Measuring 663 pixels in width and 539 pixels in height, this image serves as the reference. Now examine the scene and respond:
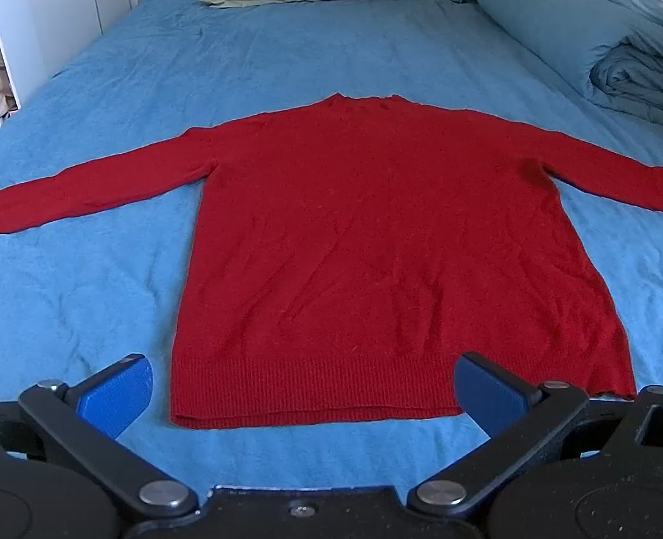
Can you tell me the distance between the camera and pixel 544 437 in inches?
2.97

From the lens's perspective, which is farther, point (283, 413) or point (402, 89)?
point (402, 89)

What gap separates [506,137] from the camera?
0.666 metres

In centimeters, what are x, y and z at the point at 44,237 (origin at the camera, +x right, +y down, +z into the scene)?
(-35.8, -3.6, 50.3)

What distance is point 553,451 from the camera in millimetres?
79

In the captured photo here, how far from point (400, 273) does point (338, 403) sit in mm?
154

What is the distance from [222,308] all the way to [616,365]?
0.366 metres

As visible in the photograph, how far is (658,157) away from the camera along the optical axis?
2.155ft

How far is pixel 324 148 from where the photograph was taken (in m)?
0.635

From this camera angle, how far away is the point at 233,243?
19.02 inches

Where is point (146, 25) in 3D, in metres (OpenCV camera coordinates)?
(-0.536, -0.714, 1.153)

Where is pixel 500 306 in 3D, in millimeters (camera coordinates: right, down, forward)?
(159, 36, 416)

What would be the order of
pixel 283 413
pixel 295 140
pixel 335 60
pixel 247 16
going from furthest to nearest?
pixel 247 16 > pixel 335 60 > pixel 295 140 > pixel 283 413

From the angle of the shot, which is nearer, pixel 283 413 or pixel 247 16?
pixel 283 413

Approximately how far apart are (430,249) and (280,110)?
394 mm

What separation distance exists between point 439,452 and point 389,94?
2.114 feet

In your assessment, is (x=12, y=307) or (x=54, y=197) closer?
(x=12, y=307)

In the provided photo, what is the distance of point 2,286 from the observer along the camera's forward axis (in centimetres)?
43.7

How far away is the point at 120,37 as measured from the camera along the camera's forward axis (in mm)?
1075

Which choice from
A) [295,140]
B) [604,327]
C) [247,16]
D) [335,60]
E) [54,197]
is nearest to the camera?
[604,327]

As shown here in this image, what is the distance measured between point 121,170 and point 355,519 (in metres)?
0.634

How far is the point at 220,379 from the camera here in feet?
1.182

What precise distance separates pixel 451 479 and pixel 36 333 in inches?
17.88
